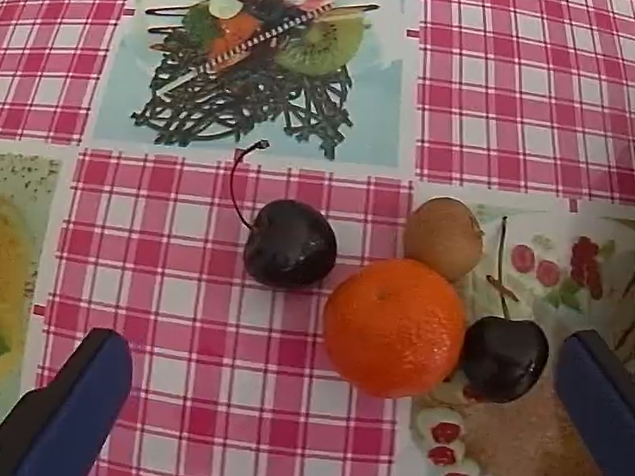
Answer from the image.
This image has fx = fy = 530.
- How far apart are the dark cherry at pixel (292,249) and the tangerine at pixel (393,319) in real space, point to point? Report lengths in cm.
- 3.7 centimetres
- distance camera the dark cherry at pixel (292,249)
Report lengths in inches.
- 6.1 inches
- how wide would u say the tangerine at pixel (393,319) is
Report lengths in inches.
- 1.5 inches
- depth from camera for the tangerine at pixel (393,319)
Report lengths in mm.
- 137 millimetres
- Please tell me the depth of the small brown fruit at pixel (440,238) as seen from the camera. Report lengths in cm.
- 15.6 centimetres
